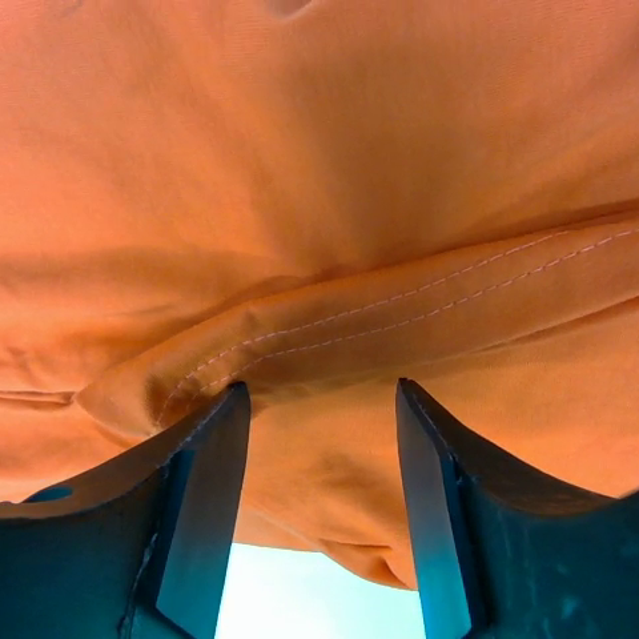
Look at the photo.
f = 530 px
Operator: Along the line the hand is pointing, how far ahead of the fingertips does the orange cloth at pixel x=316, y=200 lie? Measure in meters. Leave out the unit.
Robot: 0.020
